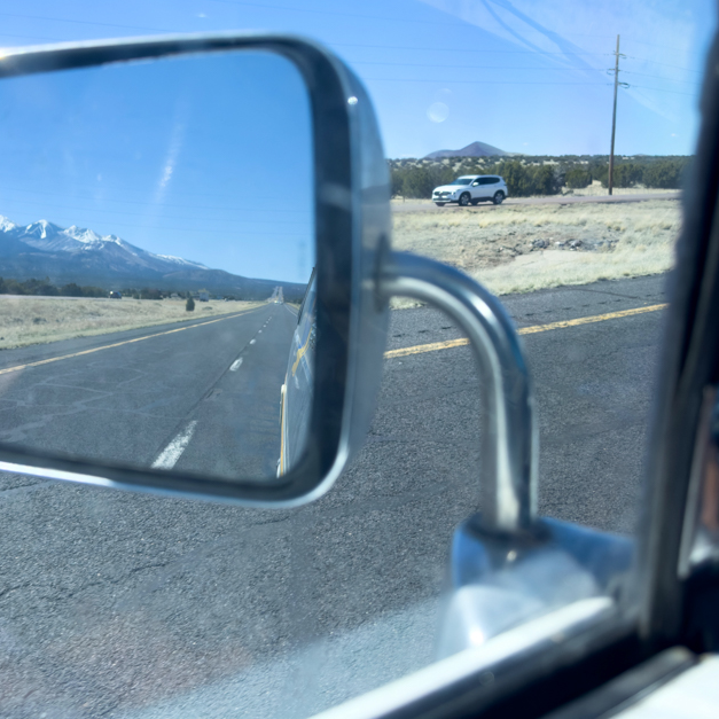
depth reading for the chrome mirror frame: 0.371m
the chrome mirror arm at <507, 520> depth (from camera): 0.399m
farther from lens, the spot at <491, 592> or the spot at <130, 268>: the spot at <130, 268>
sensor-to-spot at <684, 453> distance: 0.366m
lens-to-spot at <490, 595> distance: 0.390m
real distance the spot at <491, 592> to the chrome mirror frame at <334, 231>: 0.142m
